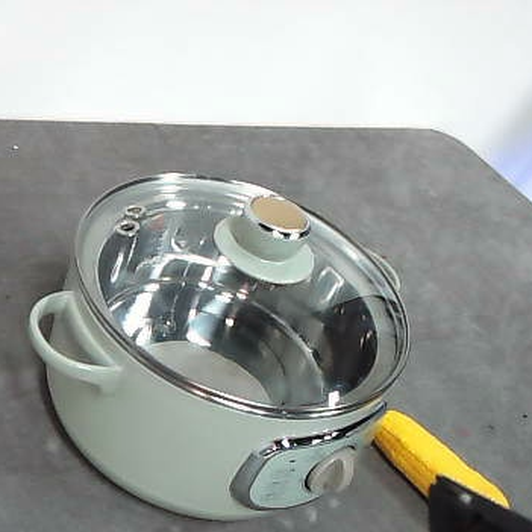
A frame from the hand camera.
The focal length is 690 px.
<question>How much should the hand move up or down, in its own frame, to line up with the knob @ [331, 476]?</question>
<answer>149 millimeters down</answer>
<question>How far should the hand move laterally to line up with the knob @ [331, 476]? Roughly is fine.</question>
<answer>85 millimeters to the right</answer>
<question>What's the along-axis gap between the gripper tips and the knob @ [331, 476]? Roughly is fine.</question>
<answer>272 millimeters</answer>
